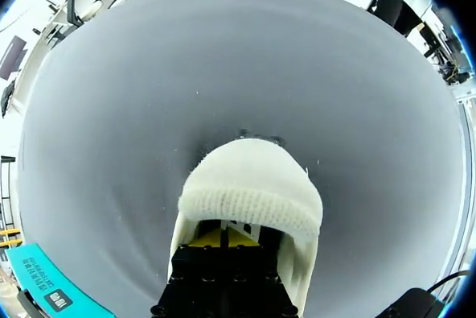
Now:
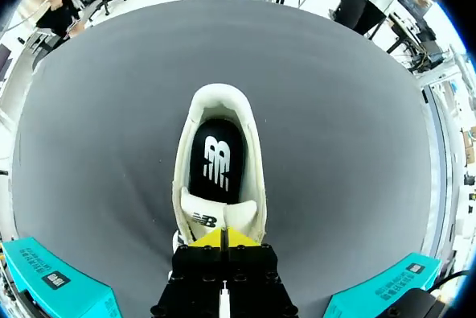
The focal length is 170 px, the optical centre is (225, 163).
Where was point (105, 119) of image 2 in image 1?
[97, 137]
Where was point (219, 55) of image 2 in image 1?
[252, 51]
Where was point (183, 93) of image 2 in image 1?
[198, 109]
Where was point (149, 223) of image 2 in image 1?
[152, 275]
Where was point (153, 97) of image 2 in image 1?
[155, 112]
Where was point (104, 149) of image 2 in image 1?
[95, 177]
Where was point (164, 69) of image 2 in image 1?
[171, 69]
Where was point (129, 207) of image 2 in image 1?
[128, 253]
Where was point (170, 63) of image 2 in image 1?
[181, 60]
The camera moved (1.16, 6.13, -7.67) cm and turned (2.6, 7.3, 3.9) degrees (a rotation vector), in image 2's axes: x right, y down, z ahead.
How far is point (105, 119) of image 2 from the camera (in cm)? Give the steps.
Same point in image 1: (97, 137)
Lens distortion: too large to triangulate
Depth by eye ≈ 23.2 cm
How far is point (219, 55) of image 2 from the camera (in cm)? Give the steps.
Same point in image 1: (252, 51)
Lens distortion: too large to triangulate
Depth by eye ≈ 24.6 cm
